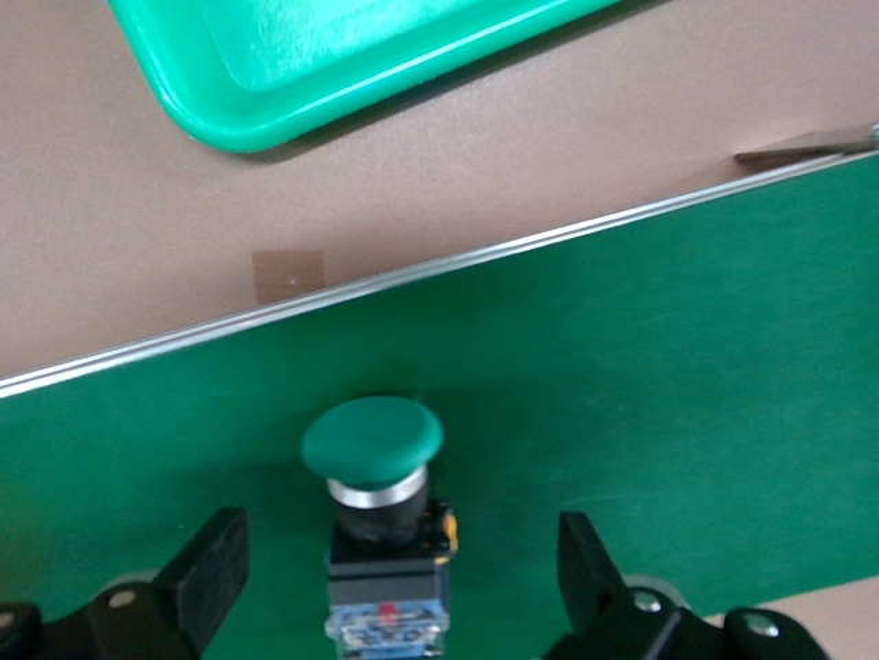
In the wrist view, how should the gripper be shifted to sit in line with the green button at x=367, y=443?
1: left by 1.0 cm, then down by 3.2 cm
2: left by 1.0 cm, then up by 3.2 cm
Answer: 2
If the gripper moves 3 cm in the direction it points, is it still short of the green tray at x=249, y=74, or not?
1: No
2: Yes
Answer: 2
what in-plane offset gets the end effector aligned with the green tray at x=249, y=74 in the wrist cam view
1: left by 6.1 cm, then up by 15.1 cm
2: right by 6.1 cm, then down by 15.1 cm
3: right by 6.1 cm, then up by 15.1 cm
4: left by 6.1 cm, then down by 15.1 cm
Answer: 1
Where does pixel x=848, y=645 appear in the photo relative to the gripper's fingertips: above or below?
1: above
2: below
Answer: 2
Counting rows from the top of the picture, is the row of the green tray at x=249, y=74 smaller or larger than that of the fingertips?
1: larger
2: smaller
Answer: 2
